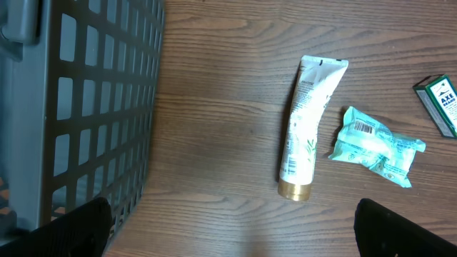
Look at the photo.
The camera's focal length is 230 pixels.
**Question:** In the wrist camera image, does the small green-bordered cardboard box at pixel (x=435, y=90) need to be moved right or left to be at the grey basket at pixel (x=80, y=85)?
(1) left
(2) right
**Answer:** 1

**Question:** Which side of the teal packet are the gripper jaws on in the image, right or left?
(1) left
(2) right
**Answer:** 1

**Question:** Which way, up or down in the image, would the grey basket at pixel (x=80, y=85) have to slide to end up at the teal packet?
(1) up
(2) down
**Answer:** 2

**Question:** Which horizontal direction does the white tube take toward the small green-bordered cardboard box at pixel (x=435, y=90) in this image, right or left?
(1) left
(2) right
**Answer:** 2

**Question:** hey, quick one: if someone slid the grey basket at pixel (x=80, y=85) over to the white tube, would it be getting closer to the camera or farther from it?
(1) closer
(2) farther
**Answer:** 2

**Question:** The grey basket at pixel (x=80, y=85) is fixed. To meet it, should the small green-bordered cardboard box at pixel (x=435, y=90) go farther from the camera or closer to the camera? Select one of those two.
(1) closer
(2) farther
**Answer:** 1

